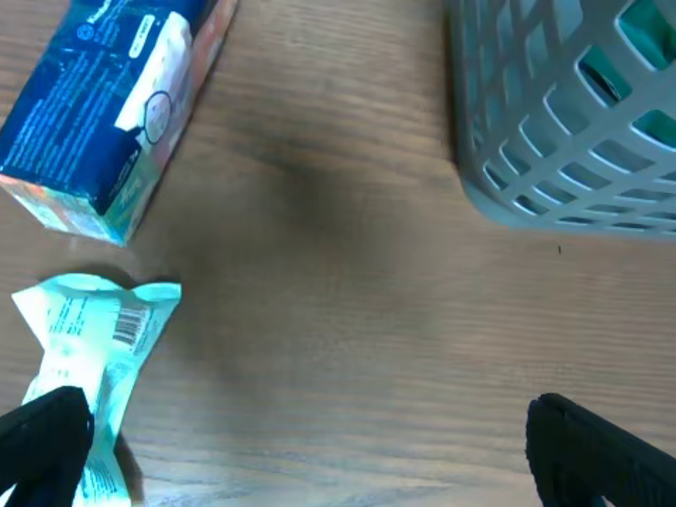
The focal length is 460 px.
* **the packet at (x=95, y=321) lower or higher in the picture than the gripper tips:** Higher
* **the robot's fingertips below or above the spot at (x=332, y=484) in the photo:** Above
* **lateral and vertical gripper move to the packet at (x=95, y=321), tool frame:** Left by 0.101 meters / down by 0.052 meters
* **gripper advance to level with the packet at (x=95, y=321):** 0.109 meters
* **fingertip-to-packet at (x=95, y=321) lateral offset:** Left by 0.101 meters
